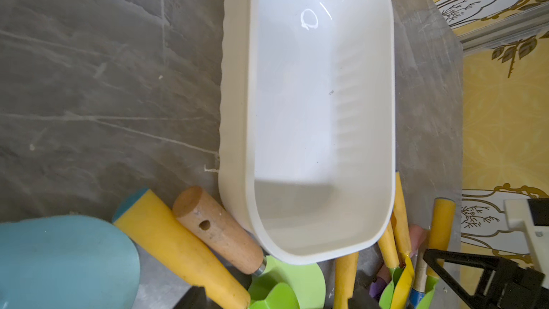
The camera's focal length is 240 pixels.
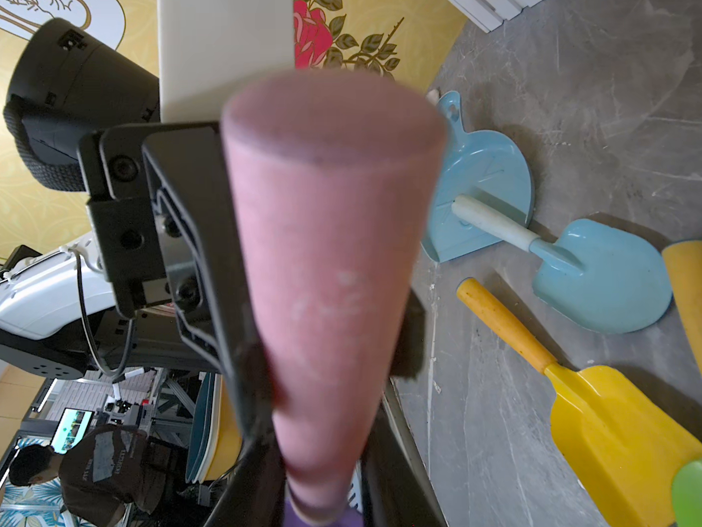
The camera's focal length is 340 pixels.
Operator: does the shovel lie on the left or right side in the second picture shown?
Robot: Right
